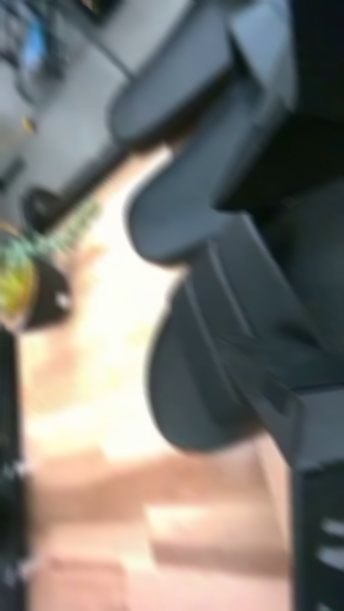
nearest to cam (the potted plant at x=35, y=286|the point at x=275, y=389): the point at x=275, y=389
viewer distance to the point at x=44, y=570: 35 cm
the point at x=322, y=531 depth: 4 cm
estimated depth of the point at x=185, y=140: 23 cm
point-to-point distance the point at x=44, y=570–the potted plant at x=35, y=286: 33 cm
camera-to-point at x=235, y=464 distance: 23 cm
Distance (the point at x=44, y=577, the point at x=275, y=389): 45 cm
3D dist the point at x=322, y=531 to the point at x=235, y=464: 22 cm
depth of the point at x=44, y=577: 35 cm
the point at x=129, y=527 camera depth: 29 cm
